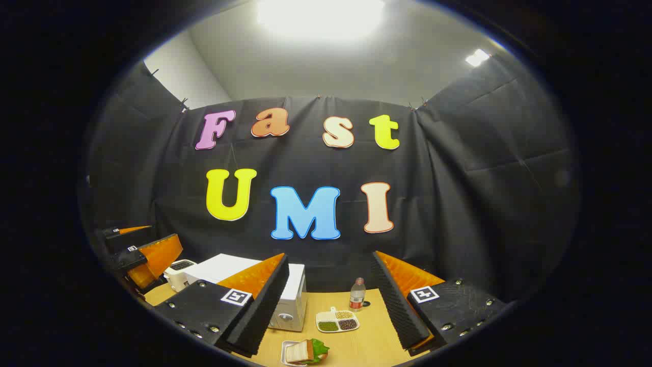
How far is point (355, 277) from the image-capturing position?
0.780 meters

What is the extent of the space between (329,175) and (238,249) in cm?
70.0

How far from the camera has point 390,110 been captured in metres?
1.015

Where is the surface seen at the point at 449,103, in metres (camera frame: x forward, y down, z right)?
(0.682, -0.603, 0.777)

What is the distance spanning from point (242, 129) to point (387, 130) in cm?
93.7

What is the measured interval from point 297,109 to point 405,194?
0.894 metres

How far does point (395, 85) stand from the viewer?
71.11 inches

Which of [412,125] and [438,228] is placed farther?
[412,125]

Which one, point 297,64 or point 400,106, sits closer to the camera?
point 400,106

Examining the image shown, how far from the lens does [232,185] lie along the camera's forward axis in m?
0.801

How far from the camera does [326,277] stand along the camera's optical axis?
0.771 m

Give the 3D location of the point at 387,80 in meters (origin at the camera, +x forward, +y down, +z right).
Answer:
(1.747, -1.735, 0.873)

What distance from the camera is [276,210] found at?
2.683 ft

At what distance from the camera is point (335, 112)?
0.966 metres

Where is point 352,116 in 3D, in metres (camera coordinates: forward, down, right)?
(0.971, -0.527, 0.168)

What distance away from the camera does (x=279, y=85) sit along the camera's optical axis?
187.0 cm

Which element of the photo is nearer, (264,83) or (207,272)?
(207,272)

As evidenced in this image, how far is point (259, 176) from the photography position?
832mm

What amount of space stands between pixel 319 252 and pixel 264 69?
2.415 m

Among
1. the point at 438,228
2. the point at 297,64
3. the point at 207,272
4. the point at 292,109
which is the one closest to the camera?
the point at 207,272

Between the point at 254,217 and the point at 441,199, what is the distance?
1.033 metres

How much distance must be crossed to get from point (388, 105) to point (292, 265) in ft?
4.318

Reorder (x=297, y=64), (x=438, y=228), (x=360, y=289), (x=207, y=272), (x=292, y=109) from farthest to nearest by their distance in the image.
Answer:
(x=297, y=64) > (x=292, y=109) > (x=438, y=228) > (x=360, y=289) > (x=207, y=272)
